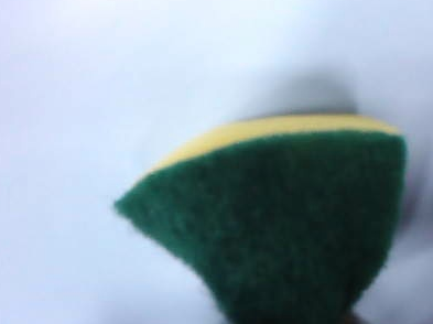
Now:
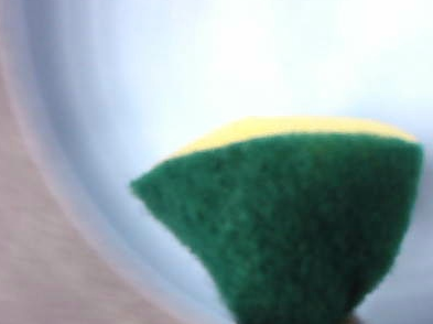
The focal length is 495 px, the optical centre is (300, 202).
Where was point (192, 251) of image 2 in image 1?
moved
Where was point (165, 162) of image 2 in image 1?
moved
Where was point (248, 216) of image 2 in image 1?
moved
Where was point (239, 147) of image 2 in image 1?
moved
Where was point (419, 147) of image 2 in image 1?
moved
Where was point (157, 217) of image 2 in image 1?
moved
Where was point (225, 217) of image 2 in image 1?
moved
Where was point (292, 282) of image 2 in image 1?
moved
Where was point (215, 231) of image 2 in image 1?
moved
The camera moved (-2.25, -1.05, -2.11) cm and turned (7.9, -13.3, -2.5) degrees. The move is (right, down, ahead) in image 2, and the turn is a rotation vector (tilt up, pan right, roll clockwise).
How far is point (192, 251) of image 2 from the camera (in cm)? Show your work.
In image 1: it moved, so can't triangulate
Depth ≈ 10.0 cm
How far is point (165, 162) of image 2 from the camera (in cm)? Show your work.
In image 1: it moved, so can't triangulate
Depth ≈ 10.1 cm
